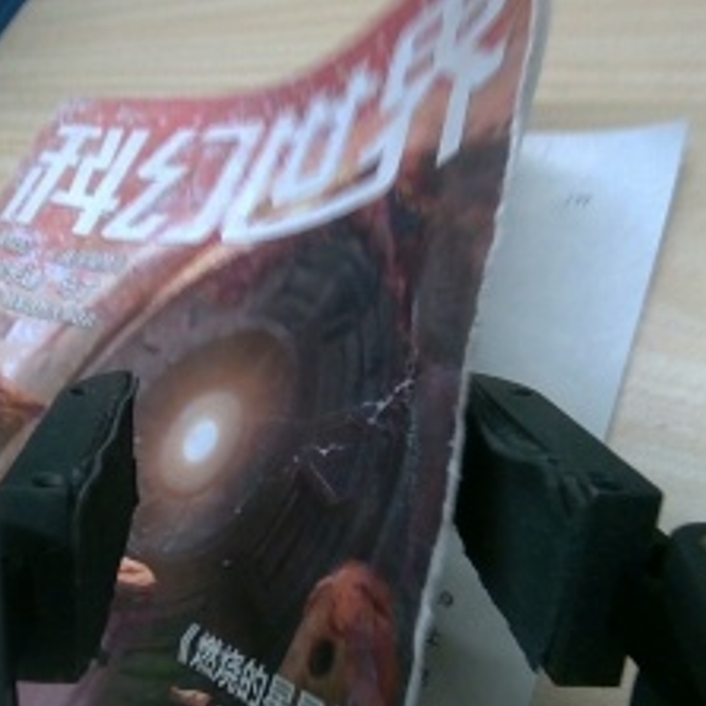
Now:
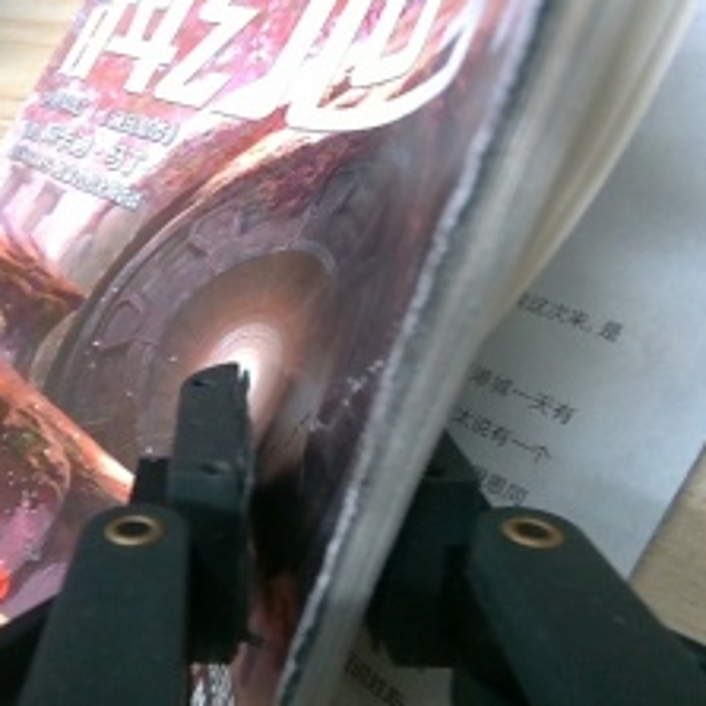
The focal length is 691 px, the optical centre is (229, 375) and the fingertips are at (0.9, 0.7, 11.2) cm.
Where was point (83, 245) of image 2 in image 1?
[41, 362]
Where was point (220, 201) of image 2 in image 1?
[169, 306]
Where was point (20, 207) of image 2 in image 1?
out of view
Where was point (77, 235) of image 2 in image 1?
[34, 354]
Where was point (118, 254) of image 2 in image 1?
[77, 365]
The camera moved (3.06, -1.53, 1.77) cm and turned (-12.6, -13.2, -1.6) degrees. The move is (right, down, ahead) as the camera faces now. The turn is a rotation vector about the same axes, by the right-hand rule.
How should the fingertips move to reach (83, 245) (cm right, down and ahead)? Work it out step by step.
Same point in image 1: (41, 362)
Lens distortion: small
Corrected for the turn = (41, 362) rotated by (12.6, 13.2, 1.6) degrees = (205, 206)
Disparity in x = 205 − 83 = 122 px
Pixels from centre = 205 − 229 = -24 px
Depth = (focal length × move right − pixels from centre × move ahead) ÷ disparity = (691 × 3.06 − (-24) × 1.77) ÷ 122 = (2114.46 − (-42.48)) ÷ 122 = 2156.94 ÷ 122 = 17.7 cm
Right of the camera = (x − centre x) × depth ÷ focal length = (83 − 229) × 17.7 ÷ 691 = -3.7 cm
Down from the camera = (y − centre y) × depth ÷ focal length = (245 − 375) × 17.7 ÷ 691 = -3.3 cm
From the fingertips = (right, down, depth) − fingertips = (-3.7, -3.3, 17.7) − (0.9, 0.7, 11.2) = (-4.6, -4.0, 6.5) cm
Between the fingers? no
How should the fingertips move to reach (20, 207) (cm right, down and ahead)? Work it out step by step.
Same point in image 1: out of view, so can't triangulate
Estimated depth ≈ 18.6 cm
Right of the camera = (x − centre x) × depth ÷ focal length = (20 − 229) × 18.6 ÷ 691 = -5.6 cm
Down from the camera = (y − centre y) × depth ÷ focal length = (207 − 375) × 18.6 ÷ 691 = -4.5 cm
From the fingertips = (right, down, depth) − fingertips = (-5.6, -4.5, 18.6) − (0.9, 0.7, 11.2) = (-6.5, -5.2, 7.4) cm
Between the fingers? no
